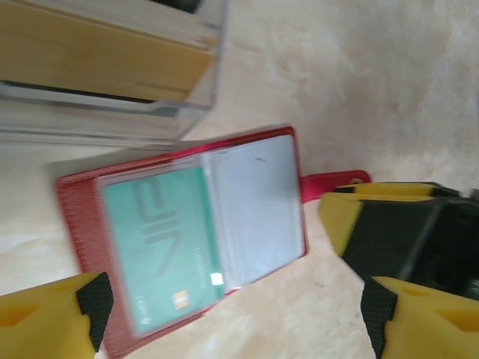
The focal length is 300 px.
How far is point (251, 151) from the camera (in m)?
0.195
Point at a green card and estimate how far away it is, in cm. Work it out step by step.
Position in the image: (166, 243)
Edges: (118, 261), (215, 239)
Span in the image = sqrt((215 - 118)^2 + (261 - 239)^2) = 99 px
Physical span: about 5.6 cm
Distance = focal length * physical span / span in the image = 300 * 5.6 / 99 = 17.0 cm
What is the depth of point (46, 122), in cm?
13.3
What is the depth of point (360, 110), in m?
0.264
